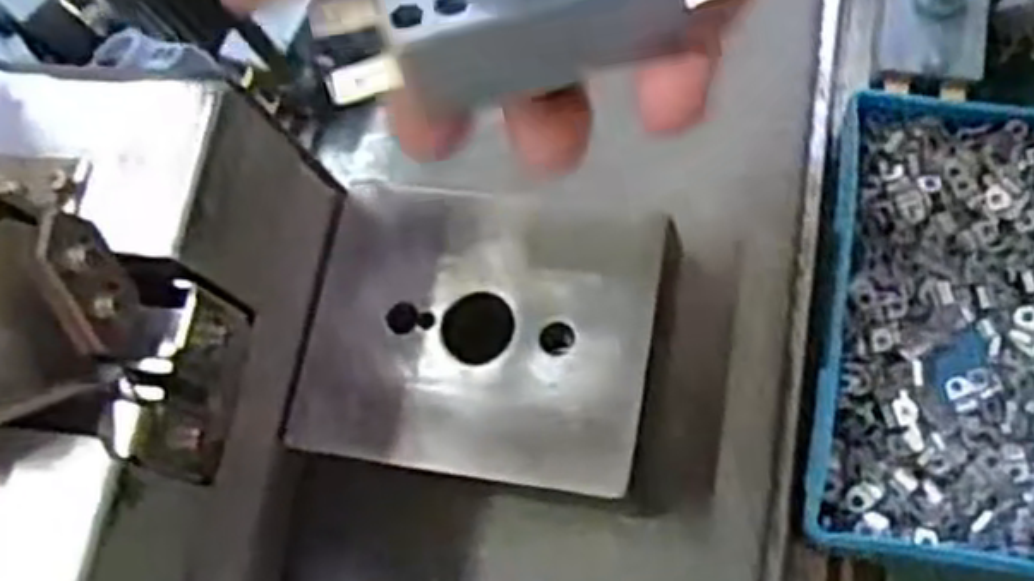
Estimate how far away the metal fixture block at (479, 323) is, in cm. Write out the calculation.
Edge pixels: (316, 305), (651, 363)
Real size ≈ 7.9 cm
Size in the image = sqrt((651 - 316)^2 + (363 - 305)^2) = 340 px
Focal length ≈ 1170 px
Depth = focal length * real size / size in the image = 1170 * 7.9 / 340 = 27.2 cm
